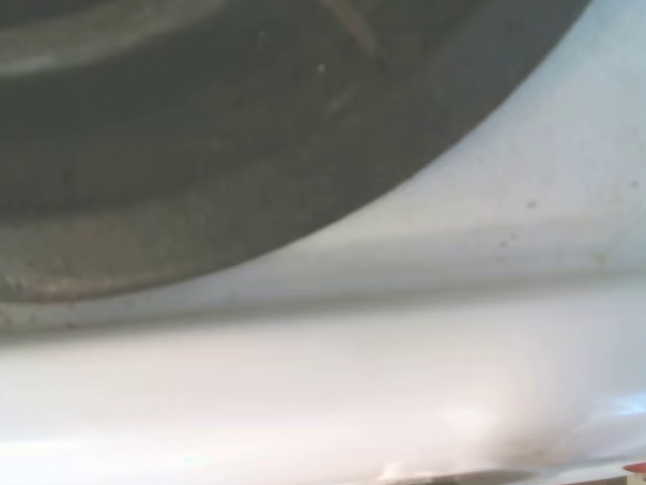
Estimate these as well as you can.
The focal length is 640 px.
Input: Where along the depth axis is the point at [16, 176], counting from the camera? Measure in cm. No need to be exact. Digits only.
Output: 11
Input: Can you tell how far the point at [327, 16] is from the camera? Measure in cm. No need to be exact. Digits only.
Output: 11
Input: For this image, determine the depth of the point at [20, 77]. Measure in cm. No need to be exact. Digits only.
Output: 10
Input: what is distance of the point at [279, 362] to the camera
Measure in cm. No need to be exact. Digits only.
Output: 10
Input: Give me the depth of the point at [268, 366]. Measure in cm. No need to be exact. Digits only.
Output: 10
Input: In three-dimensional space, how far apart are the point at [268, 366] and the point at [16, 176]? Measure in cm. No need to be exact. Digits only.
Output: 5
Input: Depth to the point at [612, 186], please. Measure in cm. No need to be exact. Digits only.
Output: 11
